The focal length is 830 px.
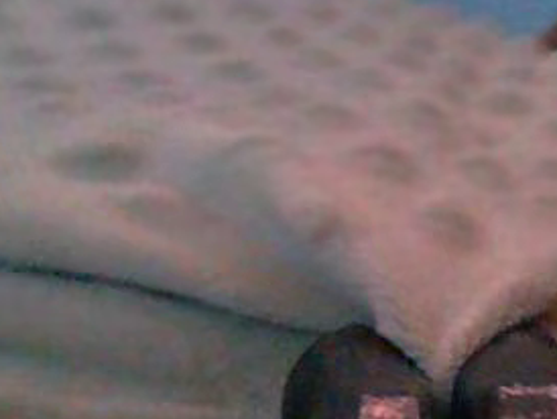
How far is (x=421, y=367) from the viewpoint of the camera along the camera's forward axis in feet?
0.267

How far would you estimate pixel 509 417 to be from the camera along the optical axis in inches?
2.68

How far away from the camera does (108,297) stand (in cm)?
11.3

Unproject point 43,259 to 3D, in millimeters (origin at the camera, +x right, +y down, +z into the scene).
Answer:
(-31, 7, 115)

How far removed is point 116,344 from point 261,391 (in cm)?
2.0

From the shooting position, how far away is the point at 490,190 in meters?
0.134

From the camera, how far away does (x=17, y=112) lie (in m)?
0.152

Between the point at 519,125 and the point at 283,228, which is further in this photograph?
the point at 519,125

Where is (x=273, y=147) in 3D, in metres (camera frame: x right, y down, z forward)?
(0.000, -0.009, 0.121)

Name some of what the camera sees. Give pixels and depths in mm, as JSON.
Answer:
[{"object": "pillow", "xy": [328, 186], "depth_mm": 112}]

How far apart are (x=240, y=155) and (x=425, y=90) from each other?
0.086 m

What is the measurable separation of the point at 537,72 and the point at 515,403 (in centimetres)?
17.6

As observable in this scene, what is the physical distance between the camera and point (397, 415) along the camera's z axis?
69 millimetres

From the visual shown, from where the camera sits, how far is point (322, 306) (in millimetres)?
102

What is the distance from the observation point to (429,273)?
0.318 ft

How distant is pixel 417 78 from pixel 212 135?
0.311 ft

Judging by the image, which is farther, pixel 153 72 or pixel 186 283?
pixel 153 72
